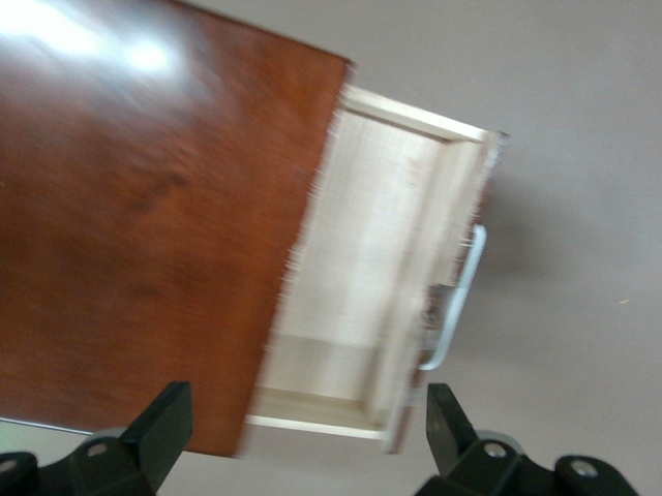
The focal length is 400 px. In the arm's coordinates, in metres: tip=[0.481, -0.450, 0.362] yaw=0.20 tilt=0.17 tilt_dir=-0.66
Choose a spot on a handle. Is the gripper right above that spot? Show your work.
Handle: pixel (456, 302)
Spot straight below the gripper: (298, 287)
Error right in the picture ≈ 0.147 m
Error up in the picture ≈ -0.032 m
Picture right, in the arm's axes = (cos(yaw), sin(yaw)) = (cos(0.20), sin(0.20)) = (0.980, 0.199)
Picture up, in the arm's axes = (-sin(yaw), cos(yaw)) = (-0.199, 0.980)
Move = error right × picture right + error up × picture up = 0.147 × (0.980, 0.199) + (-0.032) × (-0.199, 0.980) = (0.150, -0.002) m
New position = tip + move = (0.481, -0.450) + (0.150, -0.002) = (0.631, -0.452) m
Length of the move = √(0.150² + (-0.002)²) = 0.150 m
Lined up (within 0.02 m)? 0.150 ≥ 0.02, so no
